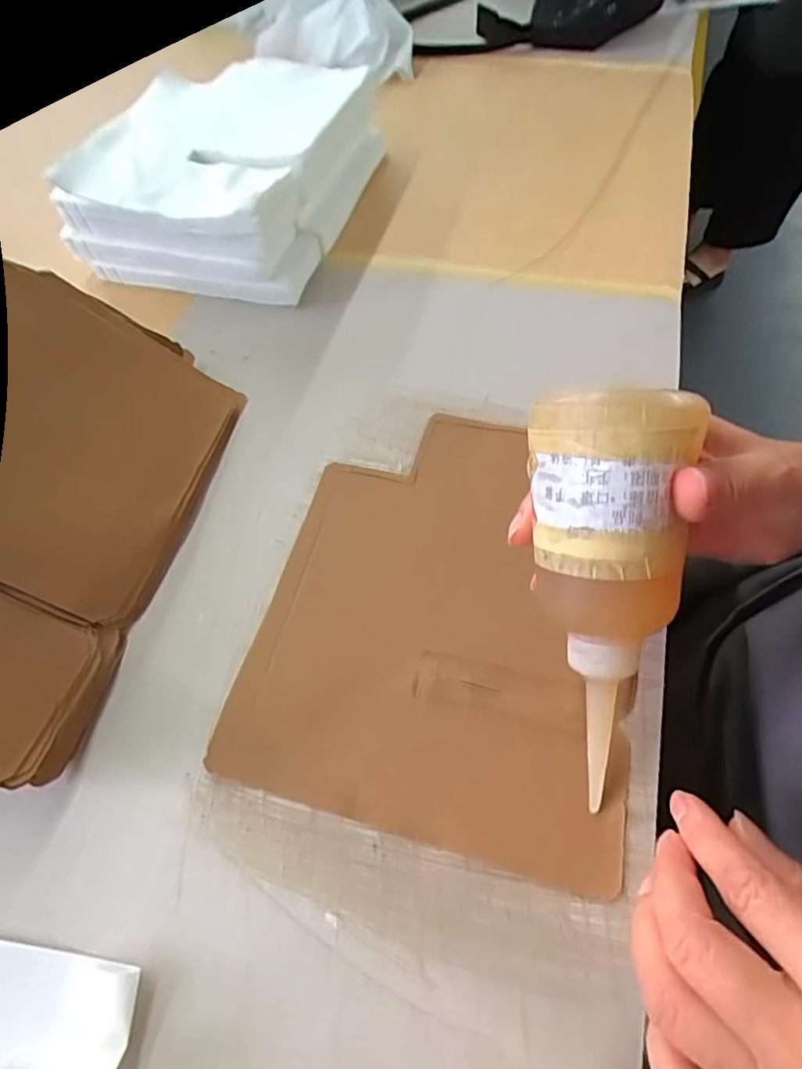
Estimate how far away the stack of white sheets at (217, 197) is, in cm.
49.2
